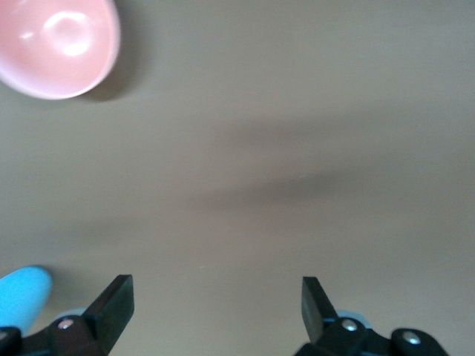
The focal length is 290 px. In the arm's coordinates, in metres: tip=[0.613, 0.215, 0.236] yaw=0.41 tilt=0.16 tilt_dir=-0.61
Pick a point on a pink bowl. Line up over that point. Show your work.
Pink bowl: at (55, 44)
Going straight down, the gripper lands at: (214, 178)
Error right in the picture ≈ -0.177 m
Error up in the picture ≈ 0.167 m
Picture right, in the arm's axes = (cos(yaw), sin(yaw)) = (cos(0.41), sin(0.41)) = (0.917, 0.399)
Picture up, in the arm's axes = (-sin(yaw), cos(yaw)) = (-0.399, 0.917)
Move = error right × picture right + error up × picture up = -0.177 × (0.917, 0.399) + 0.167 × (-0.399, 0.917) = (-0.229, 0.083) m
Target = tip + move = (0.613, 0.215) + (-0.229, 0.083) = (0.384, 0.298) m
Distance to move = √((-0.229)² + 0.083²) = 0.244 m
Lined up before moving (within 0.02 m)? 0.244 ≥ 0.02, so no
